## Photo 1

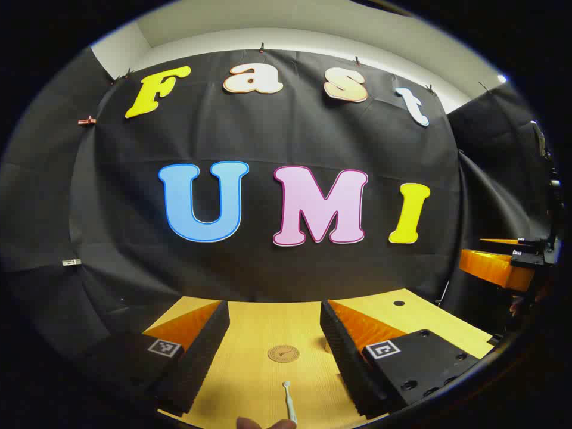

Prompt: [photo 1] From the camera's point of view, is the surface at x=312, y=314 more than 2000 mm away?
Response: No

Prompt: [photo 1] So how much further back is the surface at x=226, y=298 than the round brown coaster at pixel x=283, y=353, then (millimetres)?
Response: 322 mm

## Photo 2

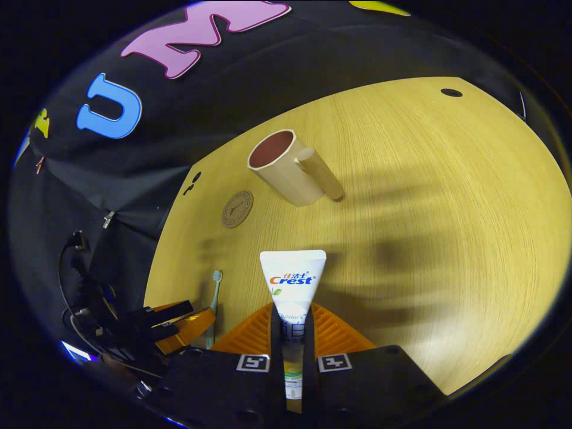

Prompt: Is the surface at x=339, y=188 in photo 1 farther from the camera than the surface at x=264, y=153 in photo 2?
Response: Yes

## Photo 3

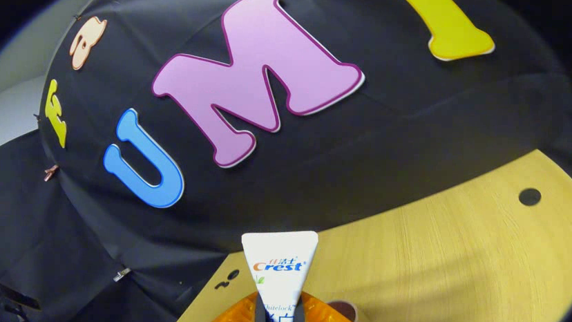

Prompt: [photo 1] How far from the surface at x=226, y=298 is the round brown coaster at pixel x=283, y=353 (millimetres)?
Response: 416 mm

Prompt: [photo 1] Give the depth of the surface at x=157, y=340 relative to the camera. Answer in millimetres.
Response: 67 mm

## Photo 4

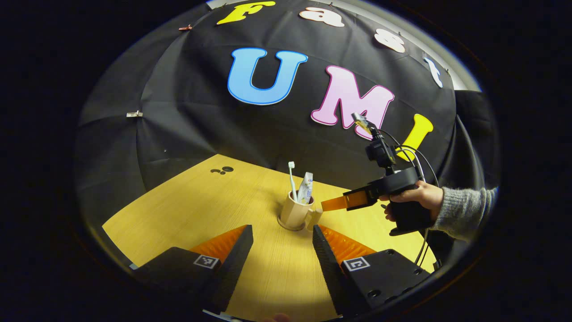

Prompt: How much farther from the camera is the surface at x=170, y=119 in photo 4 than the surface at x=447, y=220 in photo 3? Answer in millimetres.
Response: 192 mm

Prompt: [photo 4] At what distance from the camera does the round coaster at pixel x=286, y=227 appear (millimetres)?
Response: 389 mm

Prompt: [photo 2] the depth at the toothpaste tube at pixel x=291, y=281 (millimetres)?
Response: 114 mm

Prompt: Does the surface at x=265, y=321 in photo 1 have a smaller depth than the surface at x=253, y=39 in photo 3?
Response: No

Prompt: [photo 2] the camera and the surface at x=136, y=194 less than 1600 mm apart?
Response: Yes

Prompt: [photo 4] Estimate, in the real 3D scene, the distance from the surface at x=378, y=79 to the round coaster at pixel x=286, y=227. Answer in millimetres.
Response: 786 mm

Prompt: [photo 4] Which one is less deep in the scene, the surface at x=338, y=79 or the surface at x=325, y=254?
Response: The surface at x=325, y=254

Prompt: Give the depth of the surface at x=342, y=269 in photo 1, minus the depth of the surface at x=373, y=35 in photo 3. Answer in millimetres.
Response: 431 mm

